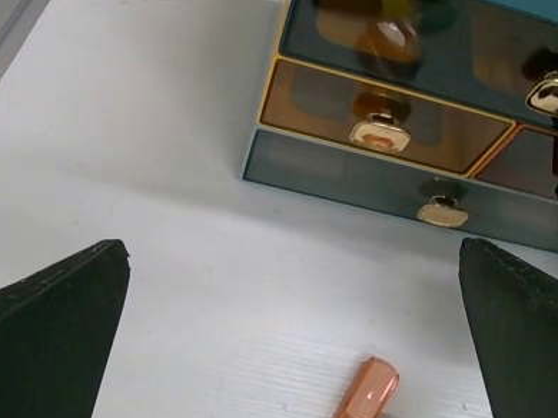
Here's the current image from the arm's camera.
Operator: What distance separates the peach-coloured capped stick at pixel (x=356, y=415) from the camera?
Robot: Around 38.8 centimetres.
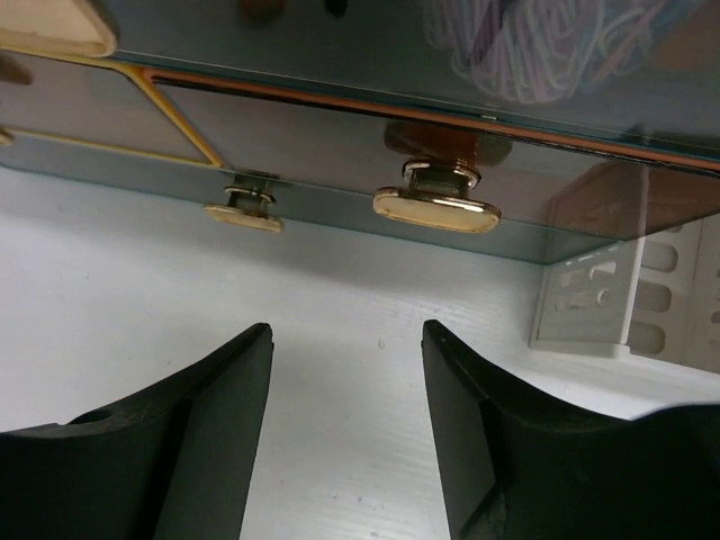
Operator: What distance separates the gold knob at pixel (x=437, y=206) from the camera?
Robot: Around 13.0 centimetres.
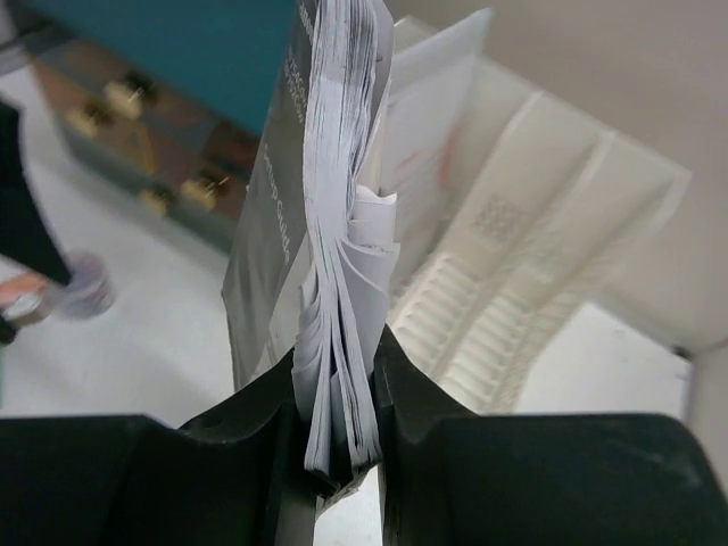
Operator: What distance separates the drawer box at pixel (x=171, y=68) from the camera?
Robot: Around 41.0 centimetres.
